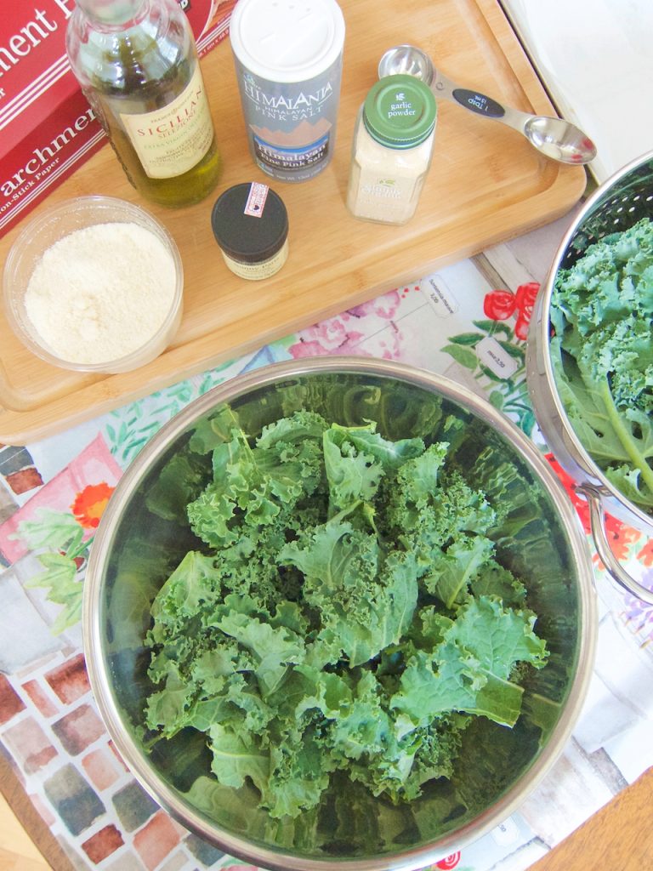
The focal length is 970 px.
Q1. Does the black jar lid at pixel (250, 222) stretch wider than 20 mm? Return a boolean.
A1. True

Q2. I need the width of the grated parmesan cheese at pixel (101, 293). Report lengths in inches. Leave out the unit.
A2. 4

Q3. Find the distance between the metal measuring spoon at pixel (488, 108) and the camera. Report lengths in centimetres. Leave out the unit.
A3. 59

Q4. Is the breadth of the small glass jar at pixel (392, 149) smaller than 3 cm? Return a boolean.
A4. False

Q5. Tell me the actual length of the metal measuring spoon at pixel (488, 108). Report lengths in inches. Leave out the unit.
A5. 6

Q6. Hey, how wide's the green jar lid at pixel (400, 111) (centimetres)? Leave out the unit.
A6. 4

